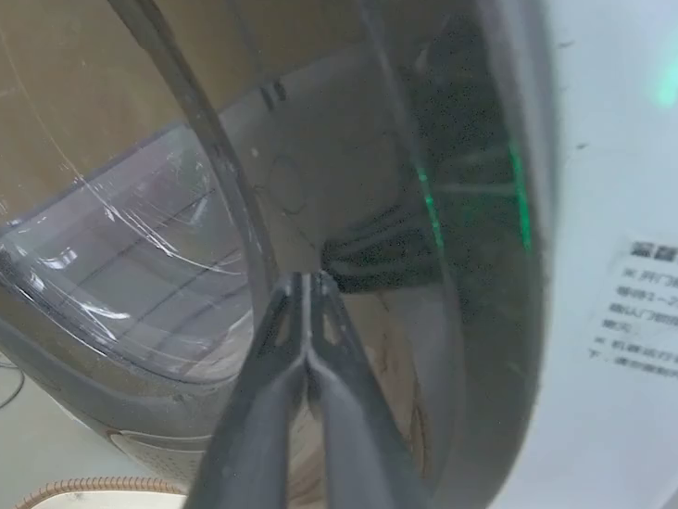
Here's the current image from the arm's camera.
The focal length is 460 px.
The image puts the spot at (x=38, y=455) at a depth of 62 centimeters.
The image puts the spot at (x=124, y=499) at a depth of 44 centimeters.
The range from the camera to the spot at (x=34, y=507) is 41 centimeters.
When the spot at (x=3, y=387) and the spot at (x=131, y=485) are compared by distance to the camera, the closer is the spot at (x=131, y=485).
The spot at (x=115, y=504) lies at roughly 44 centimeters from the camera.
The camera depth at the spot at (x=125, y=507) is 45 centimeters.
The vector from the spot at (x=115, y=504) to the spot at (x=125, y=507) has a length of 1 centimeter.
Taking depth into account, the spot at (x=34, y=507) and the spot at (x=38, y=455) are 25 centimeters apart.
